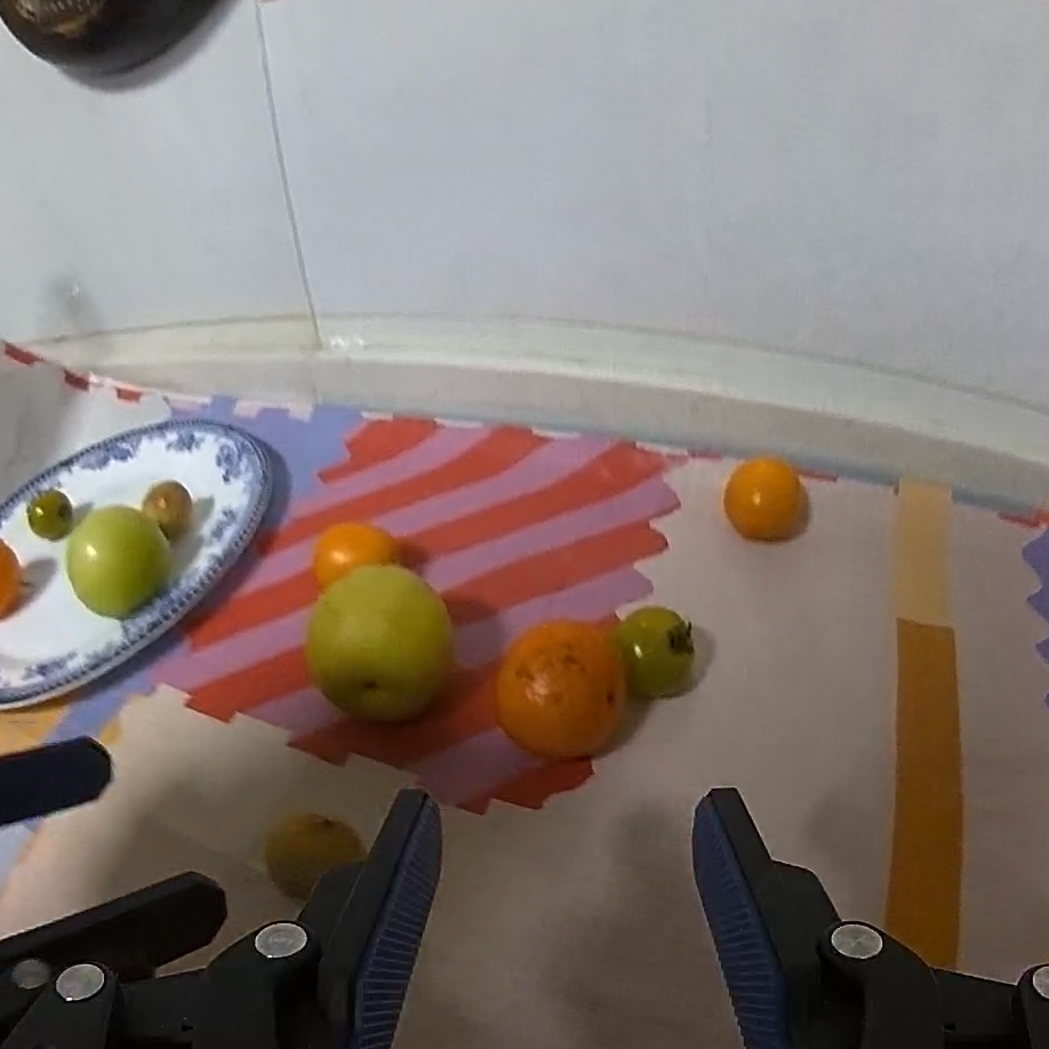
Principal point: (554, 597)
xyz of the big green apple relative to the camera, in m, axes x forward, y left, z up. (0.207, 0.056, -0.008)
